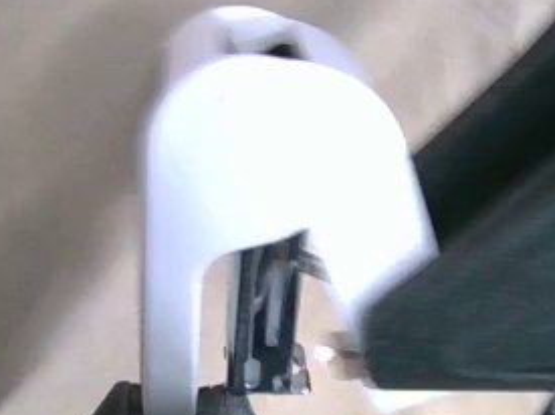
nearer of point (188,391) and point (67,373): point (188,391)
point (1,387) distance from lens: 16 cm
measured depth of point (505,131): 14 cm
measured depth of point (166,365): 12 cm
